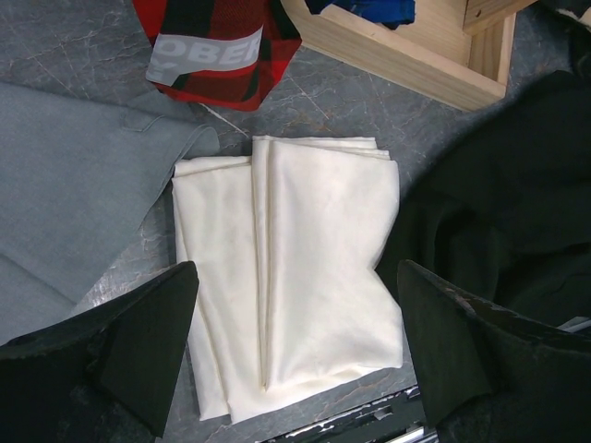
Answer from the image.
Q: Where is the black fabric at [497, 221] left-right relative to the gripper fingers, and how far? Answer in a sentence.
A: The side offset from the fingertips to the black fabric at [497, 221] works out to 214mm to the right.
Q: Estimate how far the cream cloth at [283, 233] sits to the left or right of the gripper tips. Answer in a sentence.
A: Measured sideways from the fingers, the position of the cream cloth at [283, 233] is 12mm to the left.
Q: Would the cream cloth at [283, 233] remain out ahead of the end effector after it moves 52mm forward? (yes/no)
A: yes
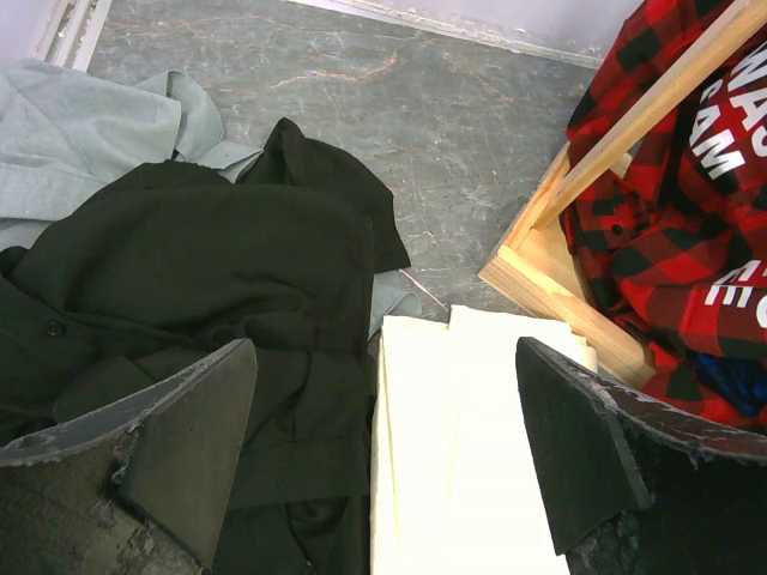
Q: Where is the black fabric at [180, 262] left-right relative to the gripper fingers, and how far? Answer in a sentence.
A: The side offset from the fingertips to the black fabric at [180, 262] works out to 158mm to the left.
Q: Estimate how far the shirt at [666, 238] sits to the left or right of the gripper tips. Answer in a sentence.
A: Measured sideways from the fingers, the position of the shirt at [666, 238] is 269mm to the right.
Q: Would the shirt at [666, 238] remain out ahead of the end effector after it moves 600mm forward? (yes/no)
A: no
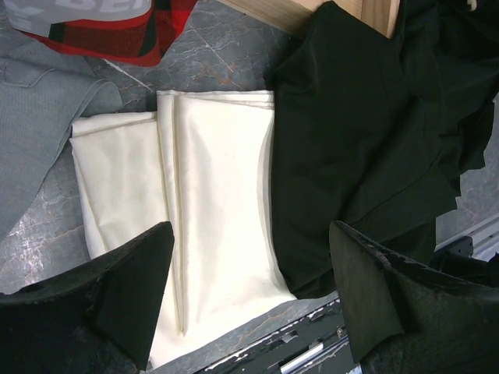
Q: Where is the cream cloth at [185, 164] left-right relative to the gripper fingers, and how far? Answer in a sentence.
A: The side offset from the fingertips to the cream cloth at [185, 164] works out to 59mm to the left.
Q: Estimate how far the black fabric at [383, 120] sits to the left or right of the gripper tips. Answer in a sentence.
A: Measured sideways from the fingers, the position of the black fabric at [383, 120] is 162mm to the right.
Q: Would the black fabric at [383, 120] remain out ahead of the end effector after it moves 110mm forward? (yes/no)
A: yes
